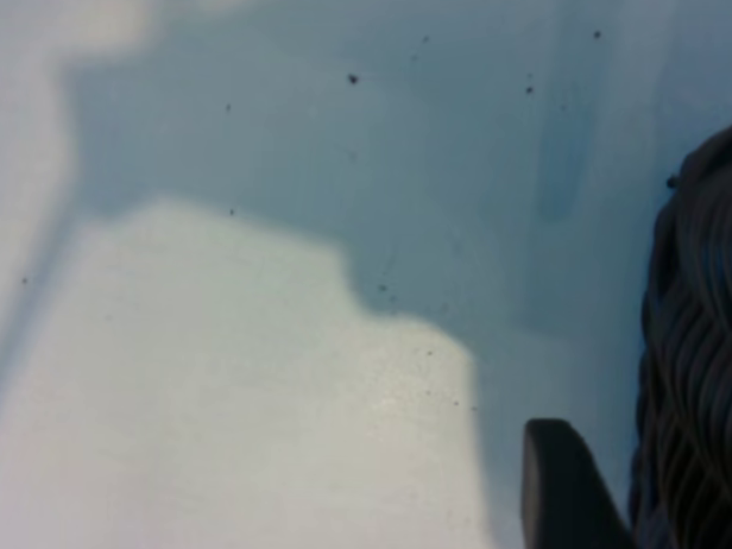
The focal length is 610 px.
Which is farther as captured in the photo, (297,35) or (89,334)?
(89,334)

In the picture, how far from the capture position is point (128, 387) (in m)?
0.15

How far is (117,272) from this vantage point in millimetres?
140

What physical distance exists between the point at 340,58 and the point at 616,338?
0.09m

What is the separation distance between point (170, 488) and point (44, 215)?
7.5cm

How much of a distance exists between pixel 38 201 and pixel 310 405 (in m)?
0.08

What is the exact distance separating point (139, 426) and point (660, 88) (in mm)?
141

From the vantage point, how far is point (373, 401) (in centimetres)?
15.0

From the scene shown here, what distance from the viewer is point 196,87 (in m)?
0.12

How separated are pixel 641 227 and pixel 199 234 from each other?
0.10 metres

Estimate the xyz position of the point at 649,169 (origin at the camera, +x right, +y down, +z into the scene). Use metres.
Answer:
(0.060, -0.022, 0.129)

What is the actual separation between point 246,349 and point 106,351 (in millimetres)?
33

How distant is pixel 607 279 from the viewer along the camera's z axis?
13.8 centimetres

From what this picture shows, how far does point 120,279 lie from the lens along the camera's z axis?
0.14 meters

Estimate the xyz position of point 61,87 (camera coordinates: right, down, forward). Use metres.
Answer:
(-0.062, -0.038, 0.125)

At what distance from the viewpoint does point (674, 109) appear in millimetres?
125

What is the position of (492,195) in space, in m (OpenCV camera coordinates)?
(0.027, -0.017, 0.132)

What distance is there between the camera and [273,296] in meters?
0.14

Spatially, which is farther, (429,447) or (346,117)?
(429,447)

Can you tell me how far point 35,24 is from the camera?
12.1 centimetres

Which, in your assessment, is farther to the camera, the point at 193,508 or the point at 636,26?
the point at 193,508
